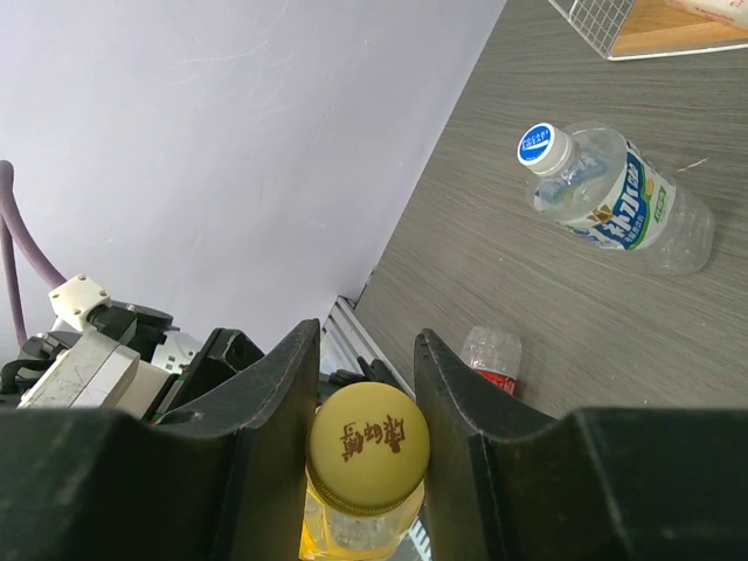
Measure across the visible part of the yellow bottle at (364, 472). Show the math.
Real span ≈ 2.7 cm
Opposite edges: (307, 468), (422, 477)
Span in pixels = √((422 − 307)² + (477 − 468)²) = 115 px
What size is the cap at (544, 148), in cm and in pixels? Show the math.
Real span ≈ 3.1 cm
Opposite edges: (524, 135), (562, 161)
Span in pixels = √((562 − 524)² + (161 − 135)²) = 46 px
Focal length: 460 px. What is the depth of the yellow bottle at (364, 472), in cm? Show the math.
Distance = focal length × real span ÷ span in pixels = 460 × 2.7 ÷ 115 = 10.8 cm
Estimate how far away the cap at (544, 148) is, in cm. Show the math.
Distance = focal length × real span ÷ span in pixels = 460 × 3.1 ÷ 46 = 31.0 cm
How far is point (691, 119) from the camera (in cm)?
41.9
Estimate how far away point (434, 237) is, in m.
0.699
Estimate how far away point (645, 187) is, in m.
0.313
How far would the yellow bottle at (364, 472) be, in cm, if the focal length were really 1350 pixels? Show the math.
Distance = focal length × real span ÷ span in pixels = 1350 × 2.7 ÷ 115 = 31.7 cm
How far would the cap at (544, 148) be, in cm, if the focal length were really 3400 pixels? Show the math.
Distance = focal length × real span ÷ span in pixels = 3400 × 3.1 ÷ 46 = 229.1 cm
